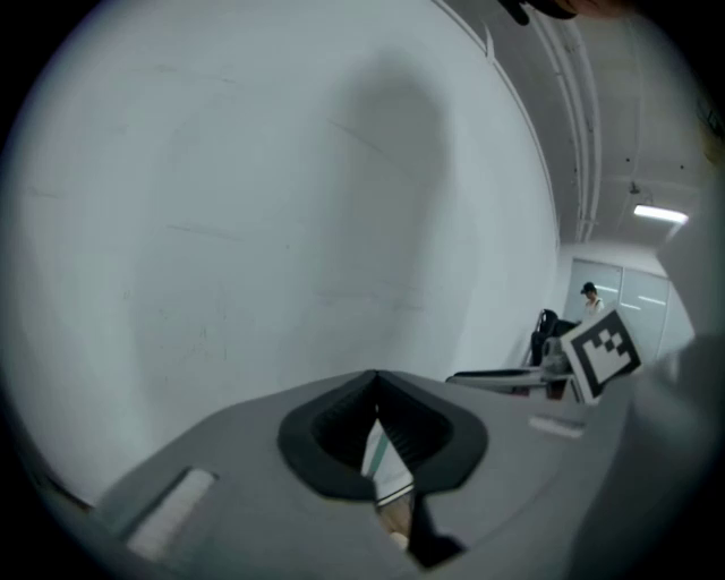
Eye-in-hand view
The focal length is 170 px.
Operator: Can you tell if the spot at pixel x=356, y=331 is closer to the camera than the spot at pixel x=457, y=321?
Robot: yep
Operator: Let me know whether the spot at pixel x=346, y=238 is farther from the camera than 4 inches.
Robot: yep
Operator: Give me the depth of the spot at pixel x=355, y=310. Give it in inches. Reply in plain English.
Robot: Looks like 9 inches.
Operator: Camera-to-spot at pixel x=348, y=159 range in inches? Reply in plain English.
Robot: Around 7 inches.
Operator: What's the distance from my viewpoint to the spot at pixel x=324, y=308 in inches? Reply in plain English.
Robot: I'd say 8 inches.
Operator: What depth would a depth sensor at the camera report for the spot at pixel x=355, y=215 in inches? Reply in plain English.
Robot: Maybe 8 inches.
